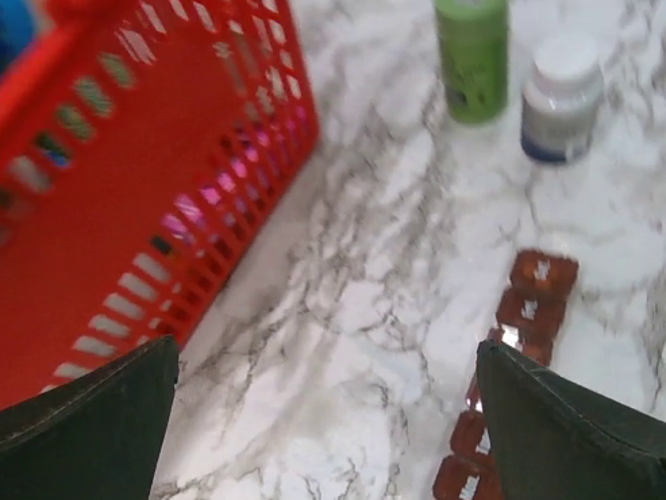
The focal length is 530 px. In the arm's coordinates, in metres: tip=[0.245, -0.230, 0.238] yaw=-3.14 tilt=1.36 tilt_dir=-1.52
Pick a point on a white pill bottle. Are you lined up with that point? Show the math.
White pill bottle: at (562, 96)
Where the gripper would land, going straight down: (418, 469)
Offset right in the image ≈ 0.115 m
Offset up in the image ≈ 0.207 m
Image right, in the arm's axes = (cos(yaw), sin(yaw)) = (cos(-3.14), sin(-3.14)) = (-1.000, -0.002)
Image up, in the arm's axes = (-sin(yaw), cos(yaw)) = (0.002, -1.000)
Move = offset right × image right + offset up × image up = 0.115 × (-1.000, -0.002) + 0.207 × (0.002, -1.000) = (-0.115, -0.207) m
Goal = tip + move = (0.245, -0.230) + (-0.115, -0.207) = (0.130, -0.437) m
Distance to move = √((-0.115)² + (-0.207)²) = 0.237 m
Lined up (within 0.02 m)? 0.237 ≥ 0.02, so no
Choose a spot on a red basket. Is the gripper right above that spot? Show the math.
Red basket: at (91, 211)
Where the gripper would land, going straight down: (418, 469)
Offset right in the image ≈ -0.143 m
Offset up in the image ≈ 0.109 m
Image right, in the arm's axes = (cos(yaw), sin(yaw)) = (cos(-3.14), sin(-3.14)) = (-1.000, -0.002)
Image up, in the arm's axes = (-sin(yaw), cos(yaw)) = (0.002, -1.000)
Move = offset right × image right + offset up × image up = -0.143 × (-1.000, -0.002) + 0.109 × (0.002, -1.000) = (0.143, -0.109) m
Goal = tip + move = (0.245, -0.230) + (0.143, -0.109) = (0.388, -0.339) m
Distance to move = √(0.143² + (-0.109)²) = 0.180 m
Lined up (within 0.02 m)? 0.180 ≥ 0.02, so no
